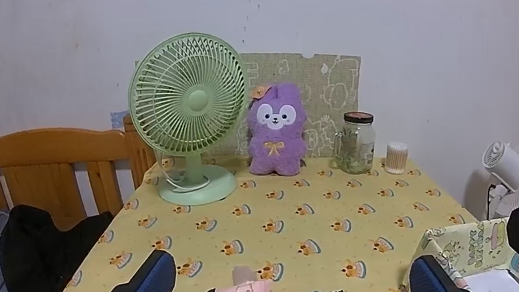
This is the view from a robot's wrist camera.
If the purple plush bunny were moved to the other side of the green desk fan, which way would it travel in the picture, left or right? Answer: left
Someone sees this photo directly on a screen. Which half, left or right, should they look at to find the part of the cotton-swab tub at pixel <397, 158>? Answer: right
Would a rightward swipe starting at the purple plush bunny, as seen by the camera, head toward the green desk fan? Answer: no
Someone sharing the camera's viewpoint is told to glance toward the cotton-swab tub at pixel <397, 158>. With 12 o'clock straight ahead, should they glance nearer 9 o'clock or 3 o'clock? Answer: 3 o'clock
